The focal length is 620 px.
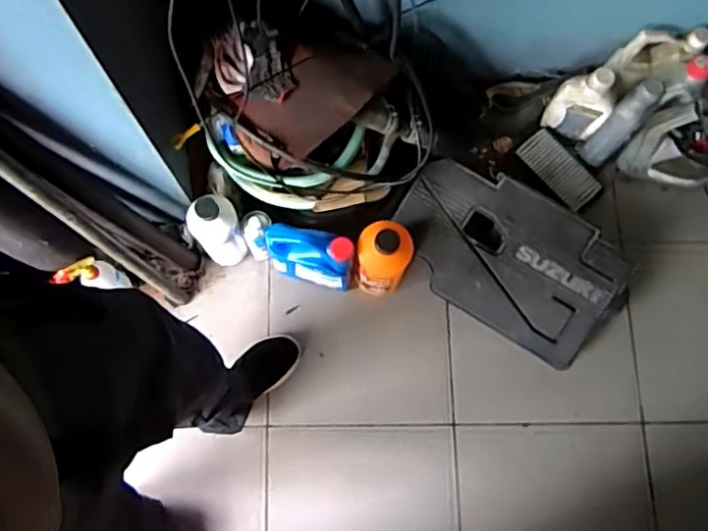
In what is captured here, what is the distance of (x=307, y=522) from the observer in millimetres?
1322

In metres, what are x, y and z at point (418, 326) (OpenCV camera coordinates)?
(0.137, 0.134, 1.371)

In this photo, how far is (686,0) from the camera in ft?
3.971

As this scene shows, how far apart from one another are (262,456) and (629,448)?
0.775 m

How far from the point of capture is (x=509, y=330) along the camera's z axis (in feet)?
4.372

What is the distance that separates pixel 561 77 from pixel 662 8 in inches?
9.75

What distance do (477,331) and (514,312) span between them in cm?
8.4

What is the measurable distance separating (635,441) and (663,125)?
0.650m

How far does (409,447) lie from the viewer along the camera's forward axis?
1347 millimetres

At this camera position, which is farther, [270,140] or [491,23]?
[491,23]

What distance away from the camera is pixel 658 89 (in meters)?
1.267

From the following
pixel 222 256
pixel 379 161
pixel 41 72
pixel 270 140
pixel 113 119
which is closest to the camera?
pixel 41 72

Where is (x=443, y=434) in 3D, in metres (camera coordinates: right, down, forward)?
(0.188, 0.363, 1.348)

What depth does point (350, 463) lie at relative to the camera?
1342 millimetres

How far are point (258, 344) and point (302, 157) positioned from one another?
46.2cm

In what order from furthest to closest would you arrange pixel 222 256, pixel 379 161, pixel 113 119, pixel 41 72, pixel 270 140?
pixel 222 256, pixel 379 161, pixel 270 140, pixel 113 119, pixel 41 72

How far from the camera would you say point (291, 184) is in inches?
46.26

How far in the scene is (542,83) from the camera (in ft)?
4.784

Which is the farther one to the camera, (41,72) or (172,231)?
(172,231)

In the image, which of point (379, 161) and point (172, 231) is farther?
point (172, 231)

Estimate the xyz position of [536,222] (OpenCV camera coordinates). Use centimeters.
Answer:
(37.2, -8.8, 131.1)

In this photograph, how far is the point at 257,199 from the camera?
129.3cm

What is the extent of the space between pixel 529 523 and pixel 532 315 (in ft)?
1.438
